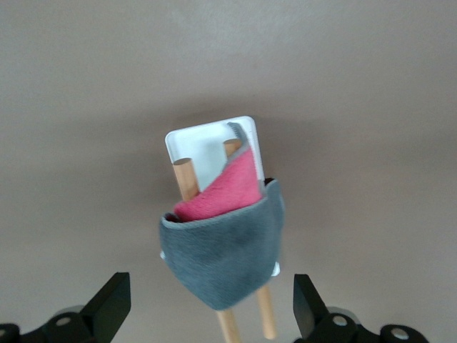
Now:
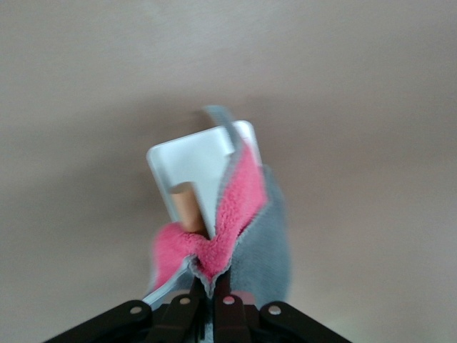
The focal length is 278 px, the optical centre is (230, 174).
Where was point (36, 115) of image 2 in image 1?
[79, 97]
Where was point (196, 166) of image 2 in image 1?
[204, 153]
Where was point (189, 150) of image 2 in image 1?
[199, 138]
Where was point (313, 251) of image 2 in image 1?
[305, 242]
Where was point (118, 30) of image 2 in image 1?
[150, 33]
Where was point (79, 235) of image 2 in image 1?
[103, 201]
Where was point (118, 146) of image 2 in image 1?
[141, 129]
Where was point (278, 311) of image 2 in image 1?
on the gripper
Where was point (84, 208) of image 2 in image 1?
[109, 178]
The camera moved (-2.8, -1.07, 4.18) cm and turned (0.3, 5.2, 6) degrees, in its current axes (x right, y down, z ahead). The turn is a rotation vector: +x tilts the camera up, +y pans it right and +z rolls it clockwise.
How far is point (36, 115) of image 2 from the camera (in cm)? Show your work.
In image 1: (79, 97)
Lens distortion: small
Without the rotation = (79, 97) rotated by (-0.3, -5.2, -6) degrees = (37, 113)
Parallax in y = 113 − 115 = -2 px, too small to triangulate
Depth ≈ 24.5 cm
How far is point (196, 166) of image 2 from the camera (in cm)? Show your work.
In image 1: (204, 153)
Lens distortion: small
Without the rotation = (204, 153) rotated by (-0.3, -5.2, -6) degrees = (176, 158)
Parallax in x = 176 − 196 = -20 px
Pixels from centre = 176 − 230 = -54 px
Depth = (focal length × move right − pixels from centre × move ahead) ÷ parallax = (278 × (-2.8) − (-54) × 4.18) ÷ (-20) = (-778.4 − (-225.72)) ÷ (-20) = -552.68 ÷ (-20) = 27.6 cm
